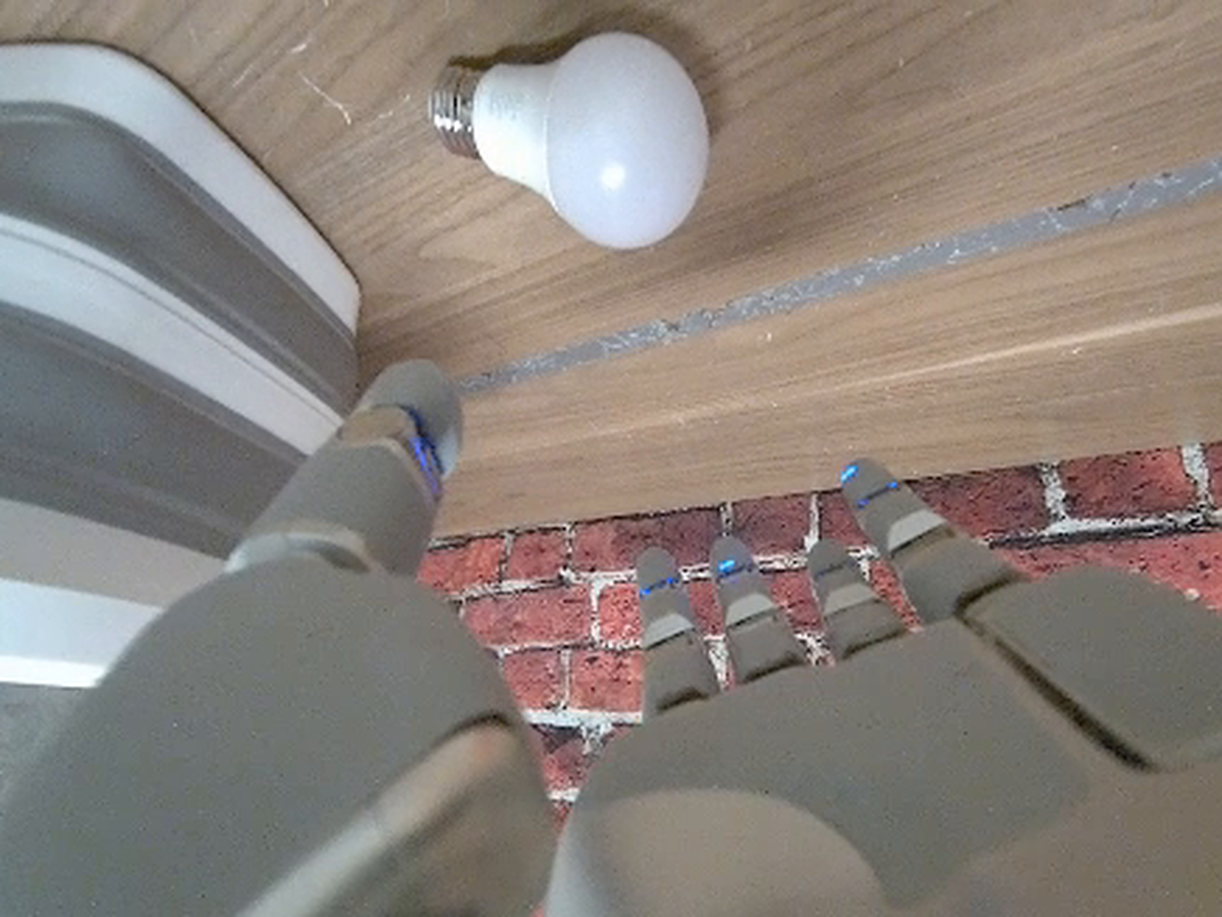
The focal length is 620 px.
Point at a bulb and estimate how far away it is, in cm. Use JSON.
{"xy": [589, 127], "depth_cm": 19.0}
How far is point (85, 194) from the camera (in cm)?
19.5
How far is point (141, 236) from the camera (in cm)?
20.4
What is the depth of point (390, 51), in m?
0.220
